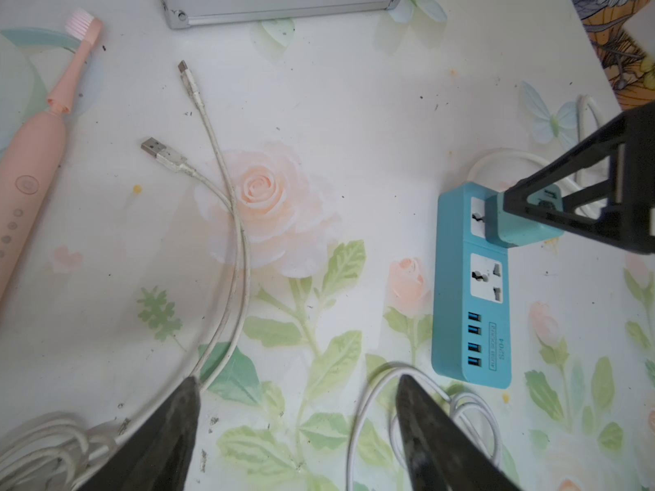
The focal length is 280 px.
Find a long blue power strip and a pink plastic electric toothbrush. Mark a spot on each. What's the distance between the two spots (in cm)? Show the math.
Long blue power strip: pixel (465, 340), depth ≈ 21.5 cm
Pink plastic electric toothbrush: pixel (2, 220), depth ≈ 16.0 cm
Offset across the image ≈ 31.3 cm
Depth offset = 21.5 - 16.0 = 5.5 cm
Total distance = sqrt(offset across the image^2 + depth offset^2) = sqrt(31.3^2 + 5.5^2) = 31.8 cm
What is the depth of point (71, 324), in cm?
17.4
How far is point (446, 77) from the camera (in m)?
0.323
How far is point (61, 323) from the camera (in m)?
0.172
